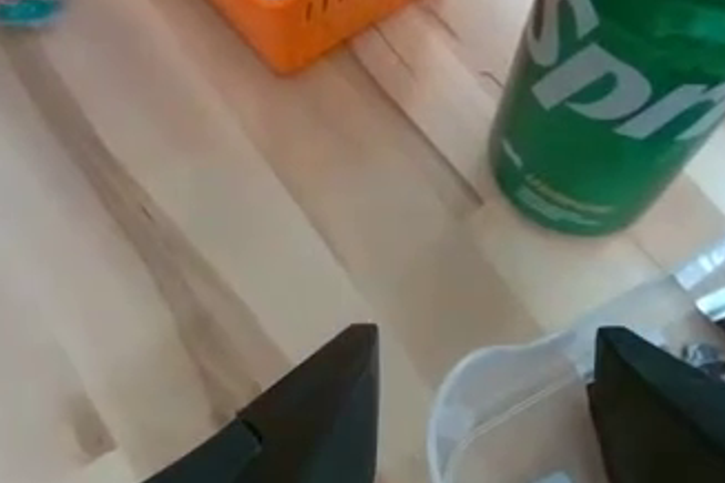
If we only count the gripper's forward direction, how far is the green soda can from the fingertips (cm)? Answer in a sentence.
=> Counting only the direction the gripper points, the green soda can is ahead of the jaw tips by 7.1 centimetres.
Is the green soda can leftward or rightward of the gripper? Answer in a sentence.
=> Compared with the jaws, the green soda can is off to the right.
in the cam frame, jaws up or down toward the green soda can
Answer in a sentence.
=> Pointing the TCP at the green soda can means moving it in the image up.
